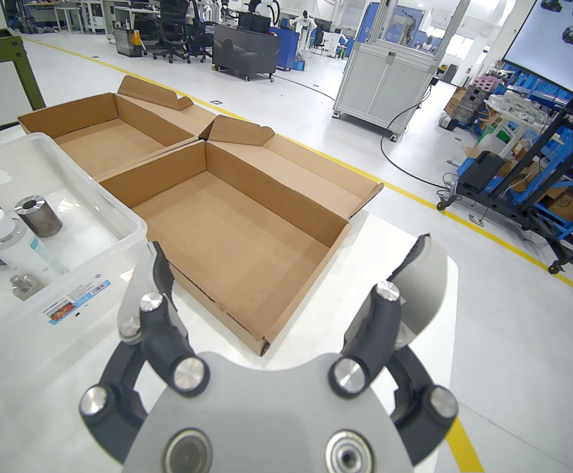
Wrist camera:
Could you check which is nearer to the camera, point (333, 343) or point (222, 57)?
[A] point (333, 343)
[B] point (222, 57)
A
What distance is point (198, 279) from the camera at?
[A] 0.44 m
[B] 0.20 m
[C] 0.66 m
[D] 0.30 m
D
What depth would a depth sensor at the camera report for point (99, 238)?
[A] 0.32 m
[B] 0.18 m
A
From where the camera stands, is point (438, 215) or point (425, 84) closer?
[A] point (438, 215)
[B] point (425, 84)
A
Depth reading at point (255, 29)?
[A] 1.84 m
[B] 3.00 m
B
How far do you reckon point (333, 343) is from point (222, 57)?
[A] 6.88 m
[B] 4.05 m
B
